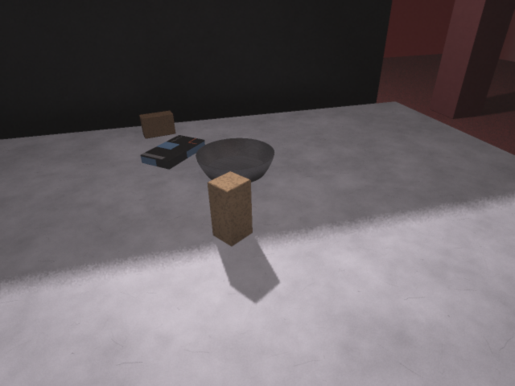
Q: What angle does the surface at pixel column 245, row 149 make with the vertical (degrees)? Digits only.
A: 26
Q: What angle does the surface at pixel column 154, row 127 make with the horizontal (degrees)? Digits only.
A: 90
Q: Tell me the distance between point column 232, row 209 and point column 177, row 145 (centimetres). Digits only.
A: 26.9
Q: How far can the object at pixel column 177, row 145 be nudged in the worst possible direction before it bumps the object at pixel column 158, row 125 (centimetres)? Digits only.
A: 4.7
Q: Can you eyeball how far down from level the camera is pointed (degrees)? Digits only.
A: 30
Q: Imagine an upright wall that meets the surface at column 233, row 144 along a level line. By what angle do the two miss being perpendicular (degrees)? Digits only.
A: 70
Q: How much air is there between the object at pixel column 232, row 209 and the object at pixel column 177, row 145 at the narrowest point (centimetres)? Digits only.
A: 18.0
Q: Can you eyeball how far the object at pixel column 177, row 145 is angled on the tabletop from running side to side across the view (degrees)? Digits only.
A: 63
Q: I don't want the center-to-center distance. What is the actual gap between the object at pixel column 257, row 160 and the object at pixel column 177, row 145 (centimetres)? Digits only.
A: 3.9
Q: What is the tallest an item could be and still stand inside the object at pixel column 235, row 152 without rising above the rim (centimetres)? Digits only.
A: 2.6
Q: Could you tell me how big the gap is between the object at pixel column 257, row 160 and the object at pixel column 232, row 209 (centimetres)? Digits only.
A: 8.0
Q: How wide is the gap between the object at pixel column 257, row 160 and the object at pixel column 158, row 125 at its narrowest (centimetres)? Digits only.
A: 14.7
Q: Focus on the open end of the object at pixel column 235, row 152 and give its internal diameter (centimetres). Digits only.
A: 11.3
